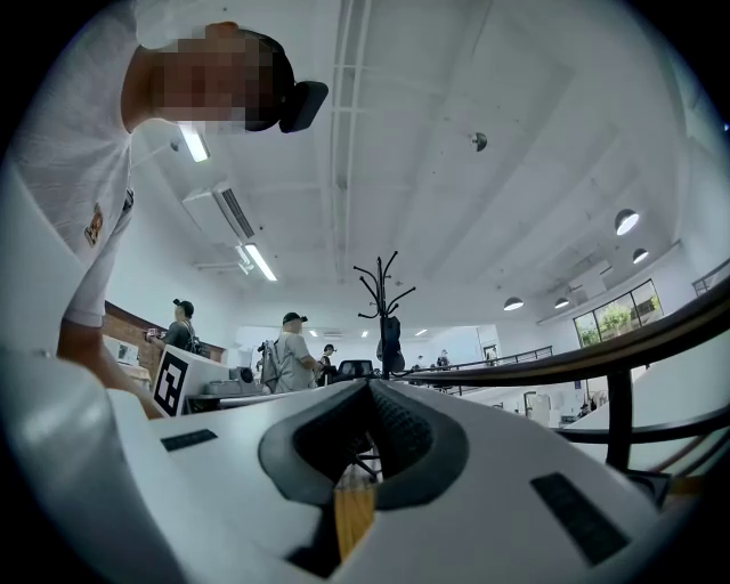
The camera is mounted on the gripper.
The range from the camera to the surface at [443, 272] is 4.87 m.
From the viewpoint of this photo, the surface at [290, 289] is 4.76 m away.
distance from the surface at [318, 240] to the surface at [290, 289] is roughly 1.95 m
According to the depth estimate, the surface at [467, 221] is 3.28 m from the camera.
